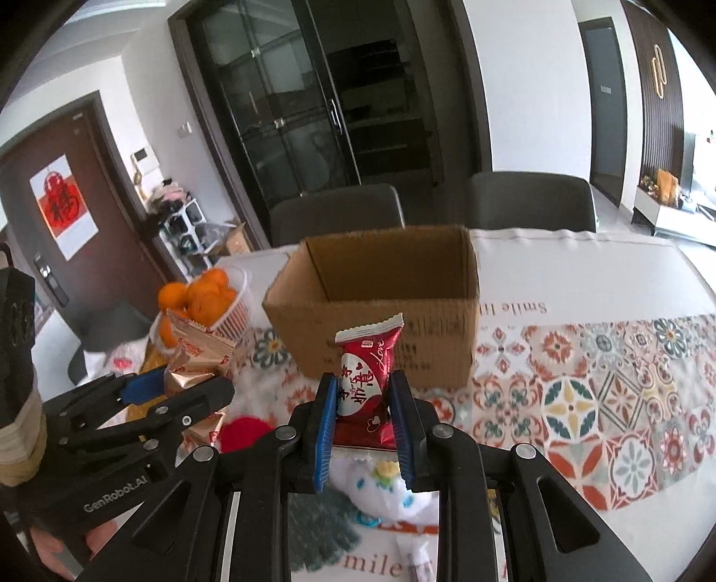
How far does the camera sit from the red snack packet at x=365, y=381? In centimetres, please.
11.0 centimetres
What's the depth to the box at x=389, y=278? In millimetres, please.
403 millimetres
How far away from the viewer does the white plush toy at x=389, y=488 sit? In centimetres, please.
21.5 centimetres
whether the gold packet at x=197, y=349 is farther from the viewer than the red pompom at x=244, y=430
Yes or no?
no
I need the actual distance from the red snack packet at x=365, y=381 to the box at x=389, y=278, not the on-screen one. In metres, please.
0.304 metres
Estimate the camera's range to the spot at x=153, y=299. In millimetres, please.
1671 millimetres
